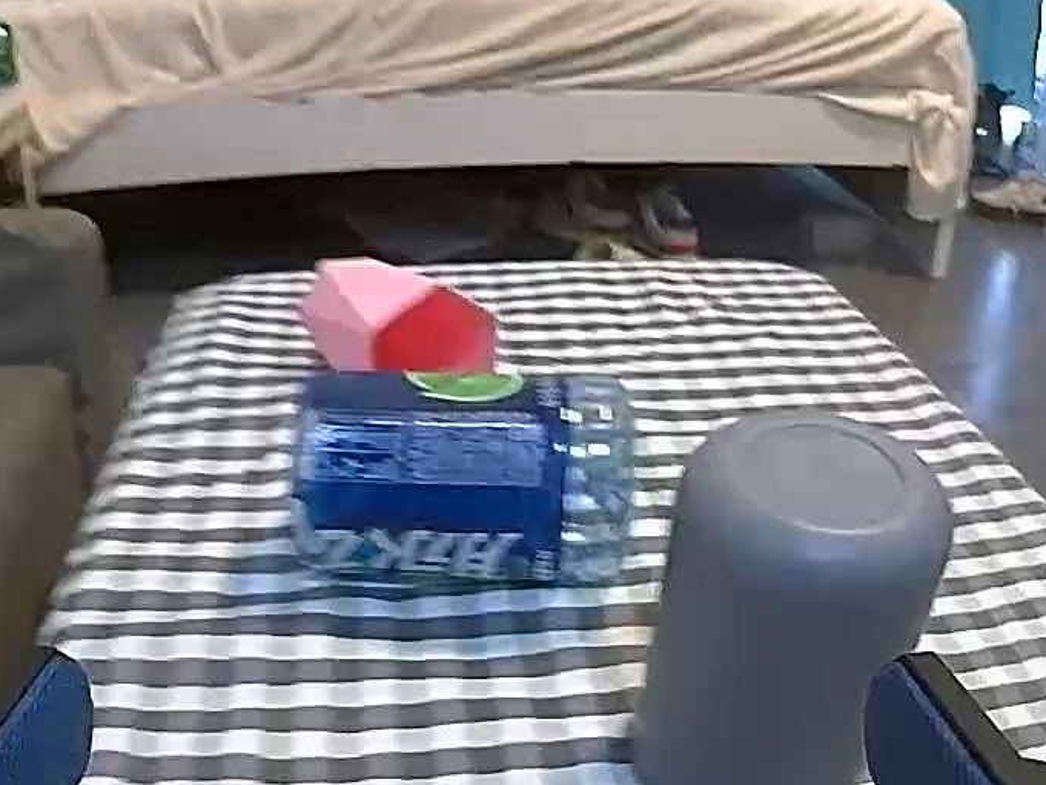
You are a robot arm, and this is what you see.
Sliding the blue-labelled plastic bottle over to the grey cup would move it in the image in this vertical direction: down.
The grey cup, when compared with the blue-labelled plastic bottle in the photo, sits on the right.
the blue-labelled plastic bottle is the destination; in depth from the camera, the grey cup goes farther
